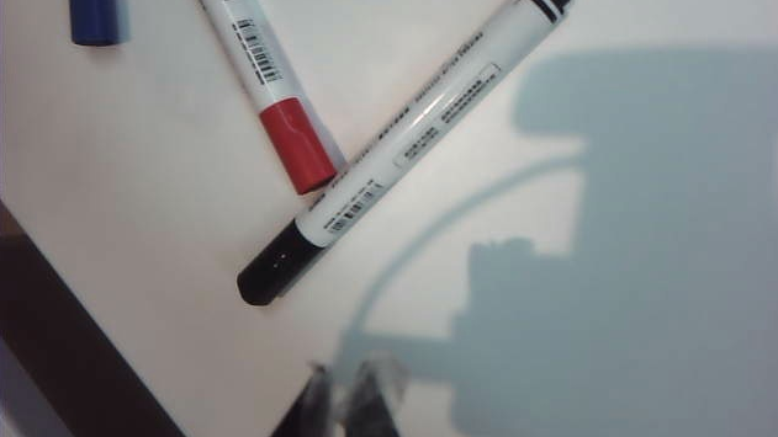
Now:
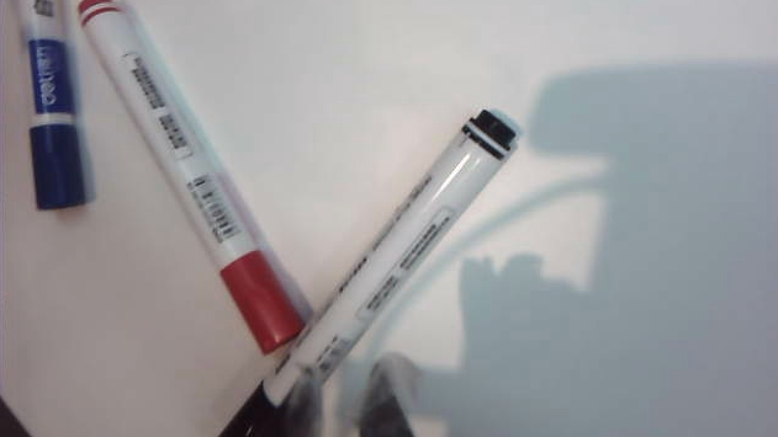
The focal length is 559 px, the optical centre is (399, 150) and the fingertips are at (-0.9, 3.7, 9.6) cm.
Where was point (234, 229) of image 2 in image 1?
[276, 74]
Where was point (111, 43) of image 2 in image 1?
out of view
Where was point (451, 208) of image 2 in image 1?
[498, 66]
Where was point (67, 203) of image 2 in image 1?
[102, 40]
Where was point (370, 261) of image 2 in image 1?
[412, 112]
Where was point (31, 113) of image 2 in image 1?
out of view
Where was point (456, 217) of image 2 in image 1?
[502, 76]
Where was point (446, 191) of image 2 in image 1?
[496, 48]
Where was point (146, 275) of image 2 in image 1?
[179, 117]
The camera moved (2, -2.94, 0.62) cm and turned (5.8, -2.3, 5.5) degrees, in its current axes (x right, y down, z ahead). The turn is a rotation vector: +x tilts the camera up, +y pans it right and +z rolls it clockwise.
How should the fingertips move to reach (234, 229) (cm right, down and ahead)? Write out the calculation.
Match in image 1: (276, 74)
Lens distortion: small
Corrected for the turn = (276, 74) rotated by (-5.8, 2.3, -5.5) degrees = (296, 142)
Shift in y = 142 - 229 = -87 px
Pixels from centre = 142 - 150 = -8 px
Depth = (focal length · move down - pixels from centre · move ahead) / shift = (559 · (-2.94) - (-8) · 0.62) / (-87) = (-1643.46 - (-4.96)) / (-87) = -1638.5 / (-87) = 18.8 cm
Right of the camera = (x - centre x) · depth / focal length = (234 - 399) · 18.8 / 559 = -5.5 cm
Down from the camera = (y - centre y) · depth / focal length = (229 - 150) · 18.8 / 559 = 2.7 cm
From the fingertips = (right, down, depth) - fingertips = (-5.5, 2.7, 18.8) - (-0.9, 3.7, 9.6) = (-4.6, -1.0, 9.2) cm
Would closing now pinch that exact spot? no
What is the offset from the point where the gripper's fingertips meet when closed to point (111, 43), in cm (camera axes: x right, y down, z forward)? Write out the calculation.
Match in image 1: out of view, so can't triangulate
Estimated depth ≈ 20.5 cm
Right of the camera = (x - centre x) · depth / focal length = (111 - 399) · 20.5 / 559 = -10.6 cm
Down from the camera = (y - centre y) · depth / focal length = (43 - 150) · 20.5 / 559 = -3.9 cm
From the fingertips = (right, down, depth) - fingertips = (-10.6, -3.9, 20.5) - (-0.9, 3.7, 9.6) = (-9.7, -7.6, 10.9) cm
Would closing now pinch that exact spot? no
